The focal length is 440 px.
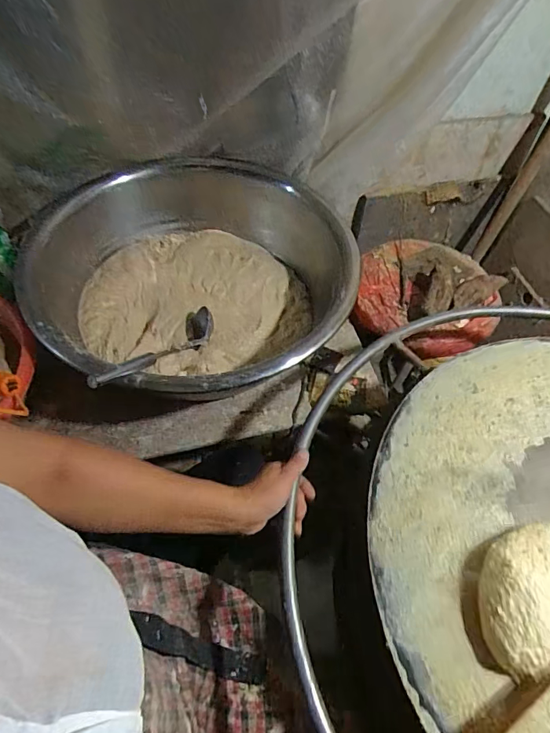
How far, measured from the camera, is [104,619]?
0.28 metres

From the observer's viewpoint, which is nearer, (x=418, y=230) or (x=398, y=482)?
(x=398, y=482)

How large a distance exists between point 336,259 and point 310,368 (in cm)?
25.5

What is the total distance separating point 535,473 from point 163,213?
0.91m

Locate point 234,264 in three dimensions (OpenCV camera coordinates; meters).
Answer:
(-0.091, -0.230, 0.989)

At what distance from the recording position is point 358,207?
1.08 m

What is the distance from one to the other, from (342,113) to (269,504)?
31.99 inches

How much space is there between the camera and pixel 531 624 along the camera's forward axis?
421 millimetres

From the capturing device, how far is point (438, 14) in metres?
0.82

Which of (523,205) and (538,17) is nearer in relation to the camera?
(538,17)

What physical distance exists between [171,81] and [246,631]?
0.94m

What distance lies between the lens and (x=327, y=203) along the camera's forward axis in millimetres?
941

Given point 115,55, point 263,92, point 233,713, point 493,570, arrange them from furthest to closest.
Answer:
point 263,92
point 115,55
point 233,713
point 493,570

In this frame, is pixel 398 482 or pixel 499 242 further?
pixel 499 242

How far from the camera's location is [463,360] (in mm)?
651

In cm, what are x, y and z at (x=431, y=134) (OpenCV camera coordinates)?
(38.5, -57.1, 107.4)

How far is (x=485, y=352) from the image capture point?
2.182 ft

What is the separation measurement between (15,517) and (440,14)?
1040mm

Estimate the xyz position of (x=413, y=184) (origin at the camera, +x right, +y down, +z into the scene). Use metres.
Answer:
(0.351, -0.461, 1.106)

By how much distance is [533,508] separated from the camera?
20.66 inches

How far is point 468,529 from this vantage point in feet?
1.67

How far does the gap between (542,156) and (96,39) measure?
3.421 feet

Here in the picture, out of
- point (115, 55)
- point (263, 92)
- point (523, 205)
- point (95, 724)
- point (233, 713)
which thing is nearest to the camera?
point (95, 724)
